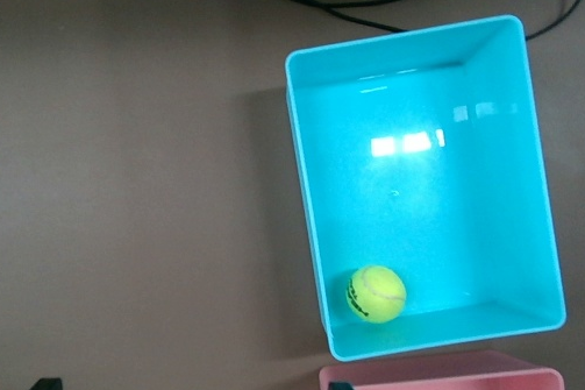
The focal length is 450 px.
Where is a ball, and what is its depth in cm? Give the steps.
Position in the image: (376, 293)
Edge pixels: (347, 294), (406, 294)
Size in the image = 406 - 347 = 59 px
Real size ~ 6.5 cm
Depth = focal length * real size / size in the image = 450 * 6.5 / 59 = 49.6 cm
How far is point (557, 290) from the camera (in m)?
0.45
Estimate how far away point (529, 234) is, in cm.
47.8
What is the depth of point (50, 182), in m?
0.57
